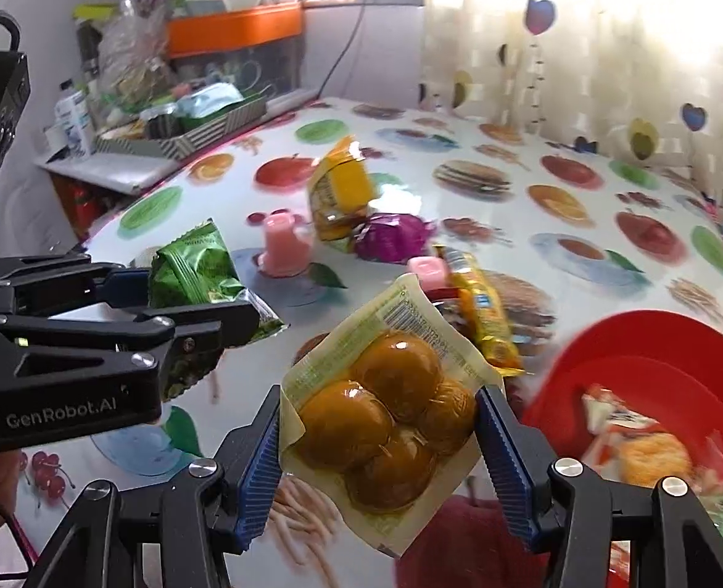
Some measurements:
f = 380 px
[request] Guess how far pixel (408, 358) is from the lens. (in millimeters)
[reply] 107 mm, roughly.
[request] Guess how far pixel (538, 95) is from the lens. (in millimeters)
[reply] 517 mm, roughly.
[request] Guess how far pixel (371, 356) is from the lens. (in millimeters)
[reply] 109 mm, roughly.
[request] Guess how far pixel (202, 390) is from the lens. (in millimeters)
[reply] 236 mm, roughly.
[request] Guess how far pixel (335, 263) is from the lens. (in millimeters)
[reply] 322 mm, roughly.
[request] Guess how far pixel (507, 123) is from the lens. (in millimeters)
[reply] 579 mm, roughly.
